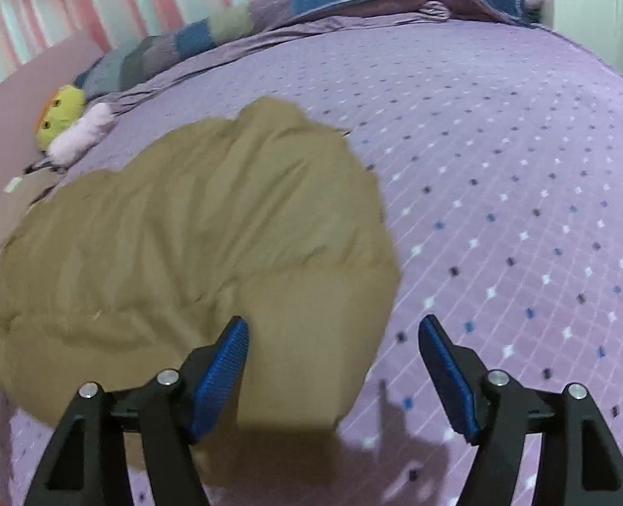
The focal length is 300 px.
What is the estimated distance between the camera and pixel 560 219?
0.208m

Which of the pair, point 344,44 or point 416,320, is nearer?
point 416,320

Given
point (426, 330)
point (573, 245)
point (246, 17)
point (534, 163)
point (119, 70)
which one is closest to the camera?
point (426, 330)

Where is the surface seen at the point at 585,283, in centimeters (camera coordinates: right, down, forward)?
(22.4, 2.9, 16.7)

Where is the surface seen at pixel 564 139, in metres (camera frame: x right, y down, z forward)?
(0.336, -0.148, 0.267)

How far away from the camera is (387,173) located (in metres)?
0.304

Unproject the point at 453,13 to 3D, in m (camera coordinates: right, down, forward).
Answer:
(0.495, -0.856, 0.714)

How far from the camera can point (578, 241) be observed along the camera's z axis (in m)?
0.189

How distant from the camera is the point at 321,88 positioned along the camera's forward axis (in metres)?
0.487

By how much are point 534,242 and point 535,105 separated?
0.958 ft

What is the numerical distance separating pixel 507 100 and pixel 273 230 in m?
0.429

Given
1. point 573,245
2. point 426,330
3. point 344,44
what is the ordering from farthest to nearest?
point 344,44 → point 573,245 → point 426,330

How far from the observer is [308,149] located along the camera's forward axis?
0.196 m

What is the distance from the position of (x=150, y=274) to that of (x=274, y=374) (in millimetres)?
99

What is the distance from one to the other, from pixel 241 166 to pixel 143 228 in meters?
0.081

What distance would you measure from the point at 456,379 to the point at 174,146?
0.275 meters

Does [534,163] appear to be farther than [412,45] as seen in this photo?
No

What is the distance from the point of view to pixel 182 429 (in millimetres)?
61

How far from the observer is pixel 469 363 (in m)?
0.077

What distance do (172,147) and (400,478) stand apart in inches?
12.43

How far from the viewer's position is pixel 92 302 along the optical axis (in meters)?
0.160

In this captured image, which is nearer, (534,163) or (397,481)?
(397,481)

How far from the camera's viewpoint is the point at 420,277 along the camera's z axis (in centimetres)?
22.2
